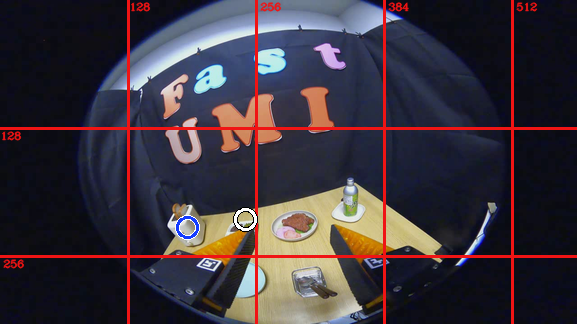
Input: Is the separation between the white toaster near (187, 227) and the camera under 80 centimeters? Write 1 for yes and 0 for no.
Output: 1
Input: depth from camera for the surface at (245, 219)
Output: 71 centimeters.
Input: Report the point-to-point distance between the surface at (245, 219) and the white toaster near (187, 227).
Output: 32 centimeters.
